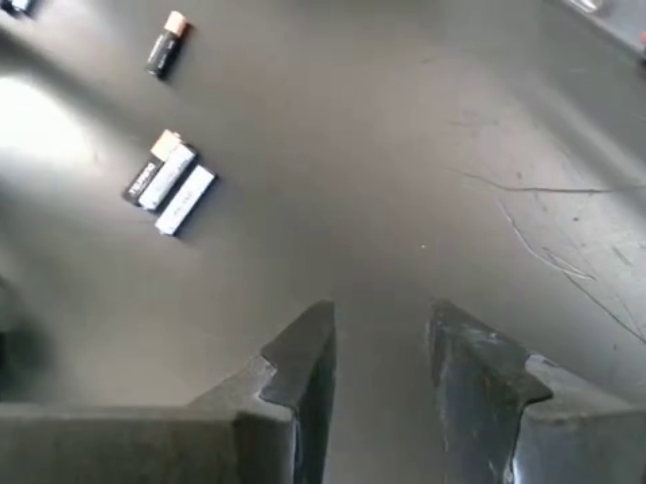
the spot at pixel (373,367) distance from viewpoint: 17.3 cm
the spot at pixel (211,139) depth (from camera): 25.4 cm
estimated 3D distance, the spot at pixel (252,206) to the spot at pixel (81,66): 23.2 cm
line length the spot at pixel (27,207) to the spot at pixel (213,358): 22.3 cm
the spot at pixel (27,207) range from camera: 33.1 cm
